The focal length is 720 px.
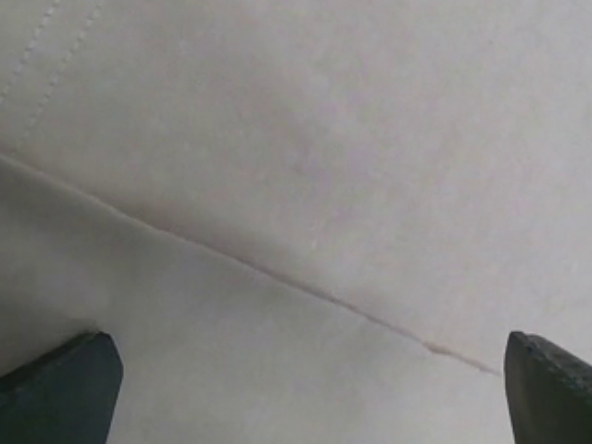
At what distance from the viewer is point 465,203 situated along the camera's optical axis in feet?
0.662

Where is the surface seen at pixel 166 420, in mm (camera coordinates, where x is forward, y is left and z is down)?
(167, 30, 47)

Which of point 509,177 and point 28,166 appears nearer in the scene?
point 28,166

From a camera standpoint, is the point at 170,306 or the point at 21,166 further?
the point at 170,306

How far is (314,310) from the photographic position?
182 millimetres

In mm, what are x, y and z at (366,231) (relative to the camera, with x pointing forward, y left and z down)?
(185, -18, 3)

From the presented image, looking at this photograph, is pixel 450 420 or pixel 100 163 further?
pixel 450 420

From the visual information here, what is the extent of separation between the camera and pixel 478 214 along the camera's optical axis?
0.205m

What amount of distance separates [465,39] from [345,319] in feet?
0.262

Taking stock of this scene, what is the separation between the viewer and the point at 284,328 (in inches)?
7.03

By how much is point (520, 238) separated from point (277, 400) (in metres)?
0.091

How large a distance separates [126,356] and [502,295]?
118mm

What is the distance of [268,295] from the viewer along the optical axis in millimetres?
174

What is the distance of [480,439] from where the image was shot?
22.8 cm

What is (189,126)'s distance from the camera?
15.5 cm

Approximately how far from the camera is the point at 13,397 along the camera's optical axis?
10.8 cm

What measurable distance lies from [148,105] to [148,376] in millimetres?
60
